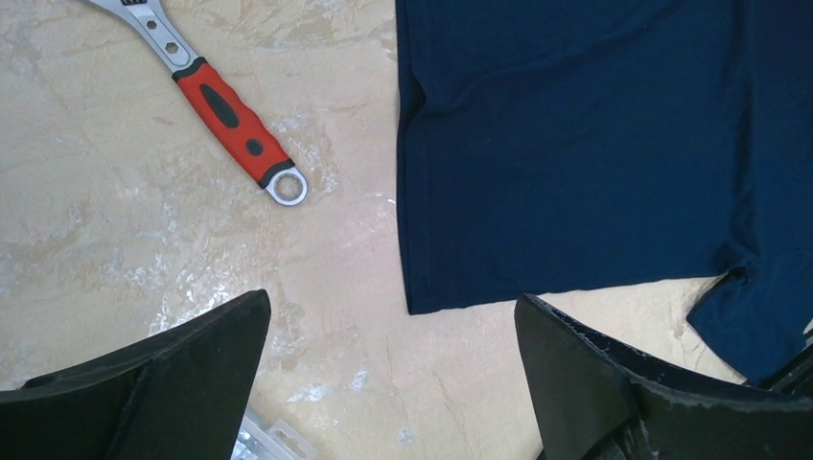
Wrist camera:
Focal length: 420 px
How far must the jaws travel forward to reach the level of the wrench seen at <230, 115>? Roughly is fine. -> Roughly 20 centimetres ahead of the tips.
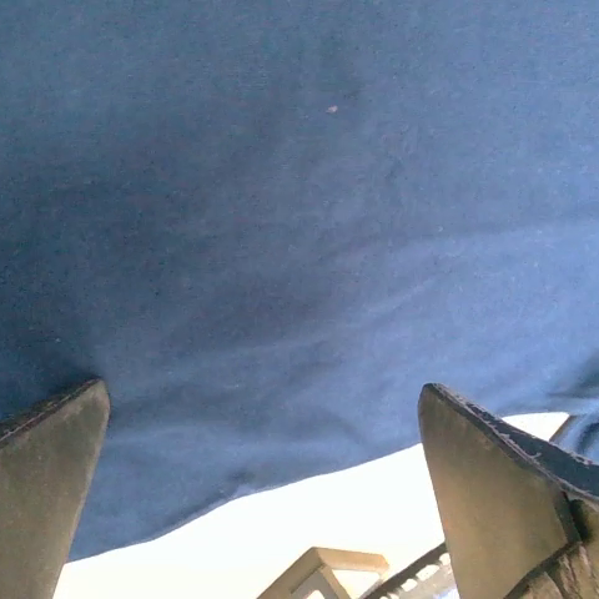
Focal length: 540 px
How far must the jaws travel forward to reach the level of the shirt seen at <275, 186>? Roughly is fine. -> Roughly 3 centimetres ahead of the tips.
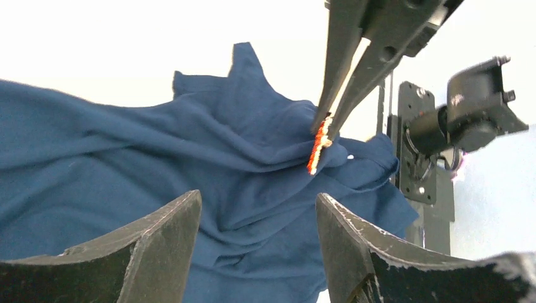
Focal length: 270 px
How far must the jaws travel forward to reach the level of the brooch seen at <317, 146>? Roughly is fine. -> Roughly 5 centimetres ahead of the tips.
